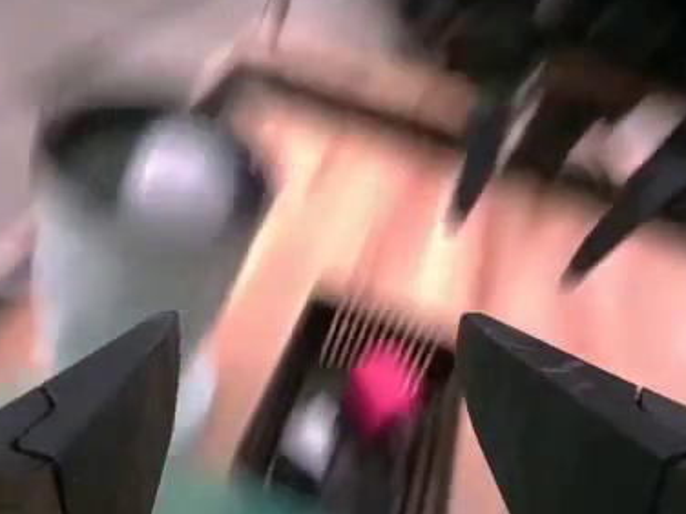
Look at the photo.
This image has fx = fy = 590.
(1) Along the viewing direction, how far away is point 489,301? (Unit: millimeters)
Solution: 500
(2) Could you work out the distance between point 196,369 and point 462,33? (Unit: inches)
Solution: 10.1
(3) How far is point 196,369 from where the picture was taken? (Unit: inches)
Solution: 14.9
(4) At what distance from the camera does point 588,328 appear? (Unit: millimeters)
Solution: 507
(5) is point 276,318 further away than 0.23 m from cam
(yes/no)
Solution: Yes
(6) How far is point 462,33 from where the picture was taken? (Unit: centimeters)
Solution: 24.3
